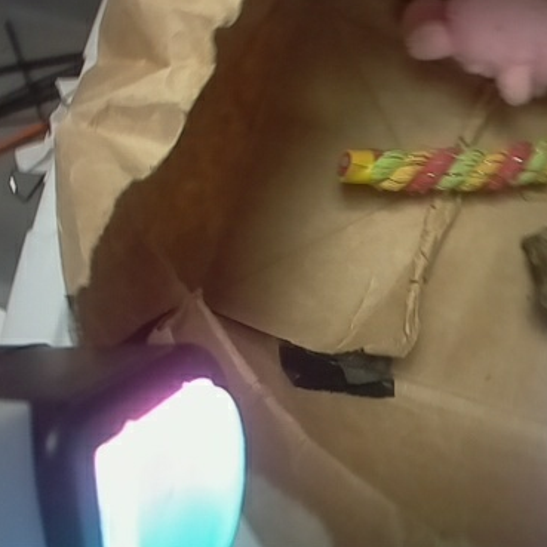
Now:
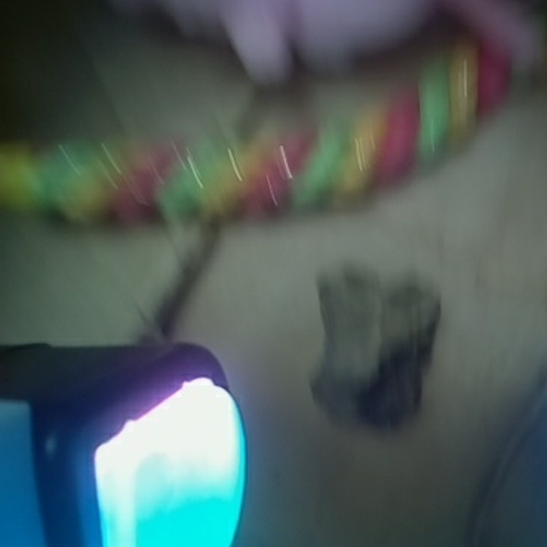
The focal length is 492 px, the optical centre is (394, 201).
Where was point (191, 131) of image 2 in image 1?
[440, 138]
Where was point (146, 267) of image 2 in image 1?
[410, 225]
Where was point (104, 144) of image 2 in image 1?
[381, 146]
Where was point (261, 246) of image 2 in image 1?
[483, 213]
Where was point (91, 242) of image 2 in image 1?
[372, 208]
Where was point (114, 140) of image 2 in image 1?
[388, 143]
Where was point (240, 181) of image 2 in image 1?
[489, 168]
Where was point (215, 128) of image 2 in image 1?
[457, 137]
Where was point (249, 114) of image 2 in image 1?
[480, 129]
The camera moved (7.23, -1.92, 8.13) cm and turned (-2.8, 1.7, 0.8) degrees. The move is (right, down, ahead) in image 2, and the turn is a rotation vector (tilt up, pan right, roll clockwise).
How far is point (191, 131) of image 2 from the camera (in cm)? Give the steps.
Match in image 1: (440, 138)
Lens distortion: small
Without the rotation = (440, 138) rotated by (2.8, -1.7, -0.8) degrees = (425, 113)
Parallax in x = 425 − 191 = 234 px
Pixels from centre = 425 − 394 = 31 px
Depth = (focal length × move right − pixels from centre × move ahead) / parallax = (492 × 7.23 − 31 × 8.13) / 234 = (3557.16 − 252.03) / 234 = 3305.13 / 234 = 14.1 cm
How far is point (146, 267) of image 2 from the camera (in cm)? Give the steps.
Match in image 1: (410, 225)
Lens distortion: too large to triangulate
Estimated depth ≈ 13.9 cm
